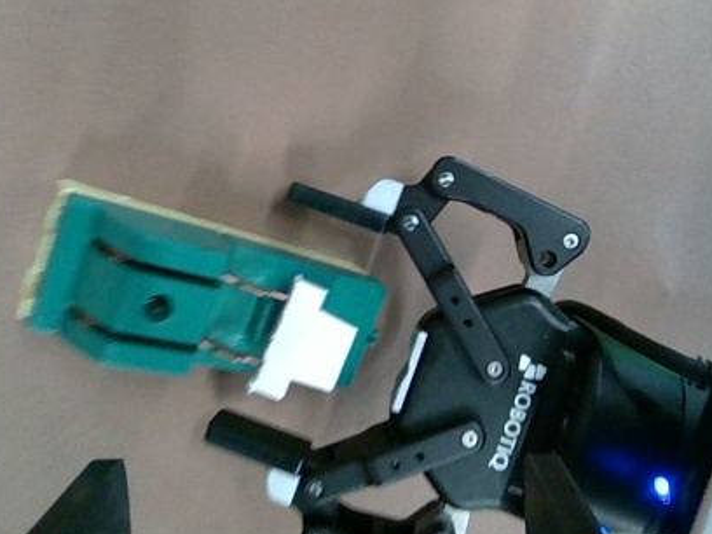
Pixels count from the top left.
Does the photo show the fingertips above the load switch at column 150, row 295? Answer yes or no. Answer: No.
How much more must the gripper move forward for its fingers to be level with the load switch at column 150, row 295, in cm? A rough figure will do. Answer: 4 centimeters.
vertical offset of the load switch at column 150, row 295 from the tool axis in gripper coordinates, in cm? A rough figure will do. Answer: Up by 3 centimeters.
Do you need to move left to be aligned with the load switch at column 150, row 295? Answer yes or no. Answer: yes
